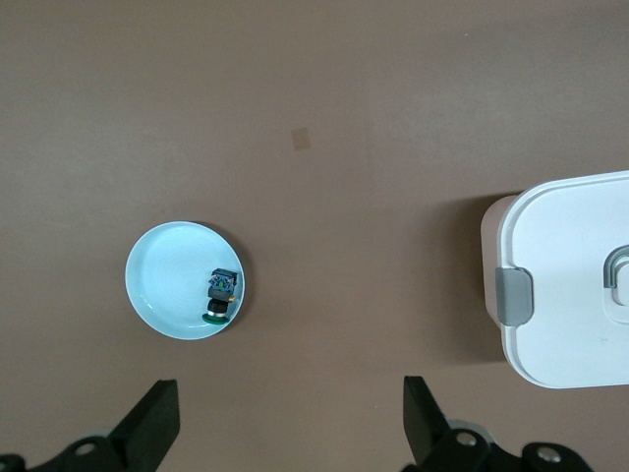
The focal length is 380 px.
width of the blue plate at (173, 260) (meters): 0.18
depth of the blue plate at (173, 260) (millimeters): 588
